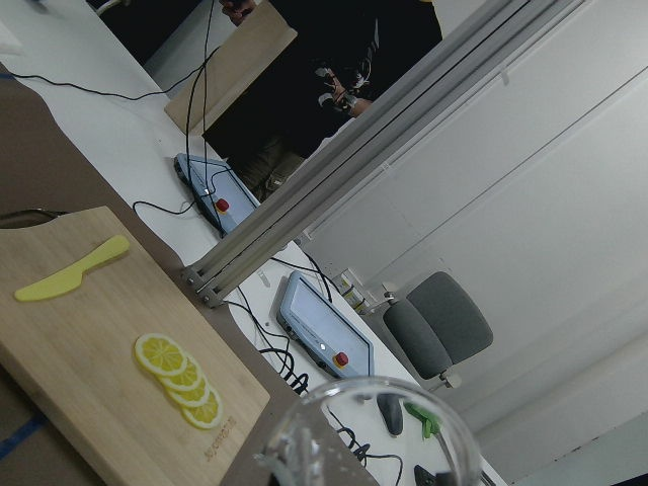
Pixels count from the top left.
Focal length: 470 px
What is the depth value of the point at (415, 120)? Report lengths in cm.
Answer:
54.9 cm.
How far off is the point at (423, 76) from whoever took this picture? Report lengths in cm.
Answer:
53.6 cm.
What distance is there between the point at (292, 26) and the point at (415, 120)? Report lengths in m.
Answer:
0.760 m.
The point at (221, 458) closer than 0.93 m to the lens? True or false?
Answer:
True.
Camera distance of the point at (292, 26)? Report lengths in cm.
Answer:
117.1 cm.
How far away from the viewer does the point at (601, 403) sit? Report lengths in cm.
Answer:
209.1 cm.
